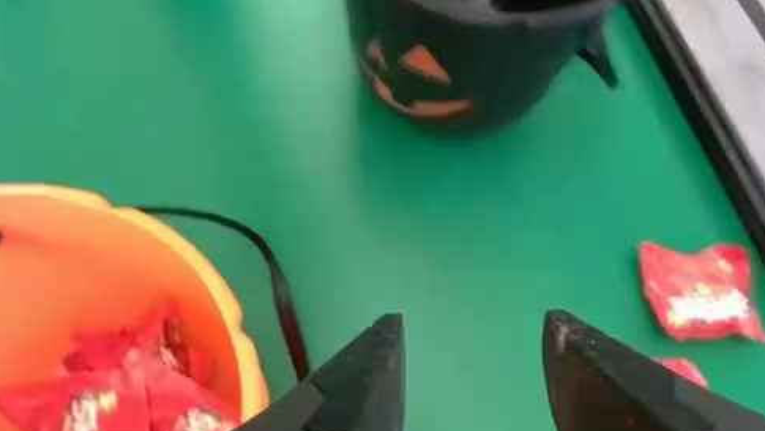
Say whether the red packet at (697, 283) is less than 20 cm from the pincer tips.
no
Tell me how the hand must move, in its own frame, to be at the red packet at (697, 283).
right by 17.3 cm, down by 8.0 cm, forward by 21.7 cm
